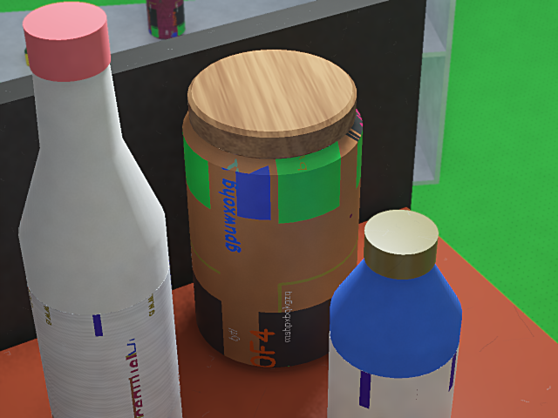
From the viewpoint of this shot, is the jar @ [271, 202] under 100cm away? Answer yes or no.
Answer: yes
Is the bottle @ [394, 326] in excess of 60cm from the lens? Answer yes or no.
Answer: no
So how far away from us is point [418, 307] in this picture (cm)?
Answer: 46.0cm
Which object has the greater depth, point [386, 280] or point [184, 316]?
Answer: point [184, 316]
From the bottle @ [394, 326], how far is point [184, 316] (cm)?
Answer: 19.2cm
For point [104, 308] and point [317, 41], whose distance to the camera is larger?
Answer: point [317, 41]
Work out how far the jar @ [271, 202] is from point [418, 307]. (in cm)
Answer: 9.5cm
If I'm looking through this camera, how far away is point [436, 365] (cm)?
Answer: 47.1cm
